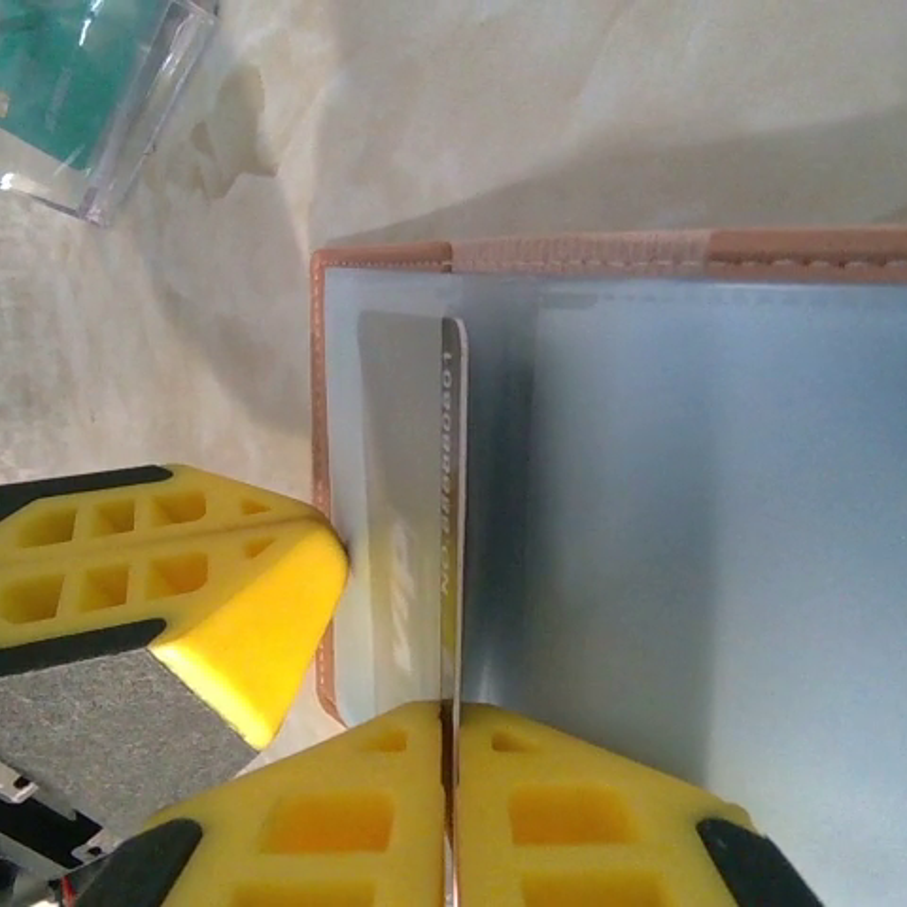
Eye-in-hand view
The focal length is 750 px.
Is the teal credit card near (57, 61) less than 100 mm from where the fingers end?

No.

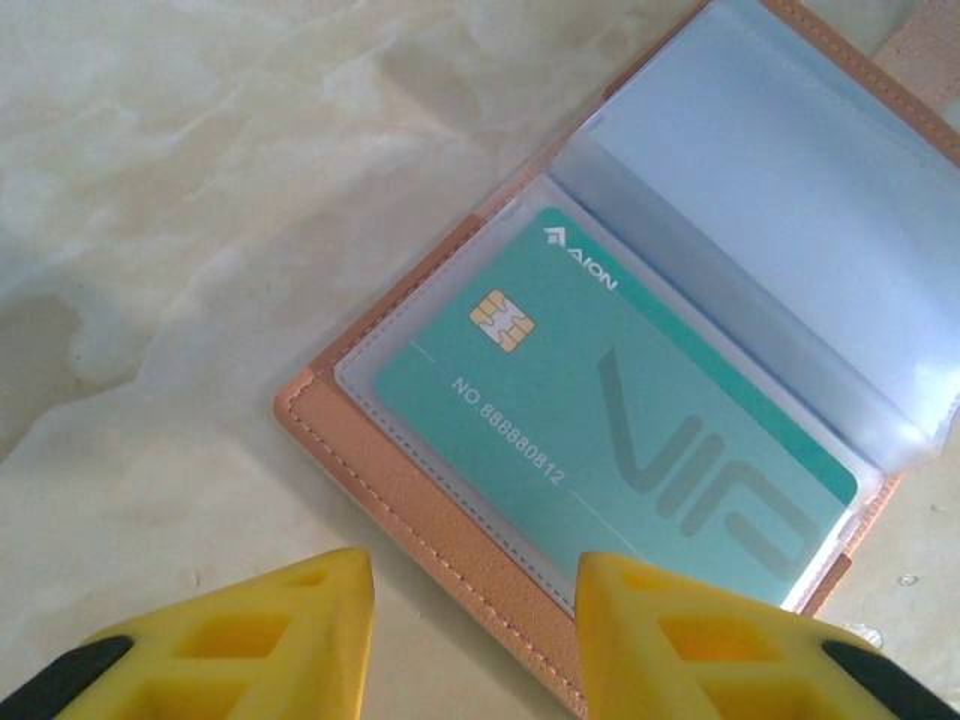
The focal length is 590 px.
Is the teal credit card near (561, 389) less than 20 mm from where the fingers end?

No.

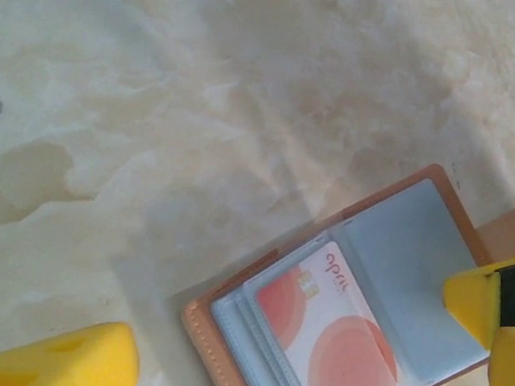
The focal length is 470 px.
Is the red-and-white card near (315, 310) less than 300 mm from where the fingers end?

Yes.

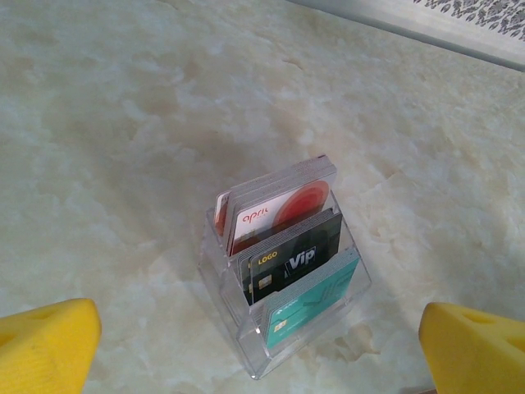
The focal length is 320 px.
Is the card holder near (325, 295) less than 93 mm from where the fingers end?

No.

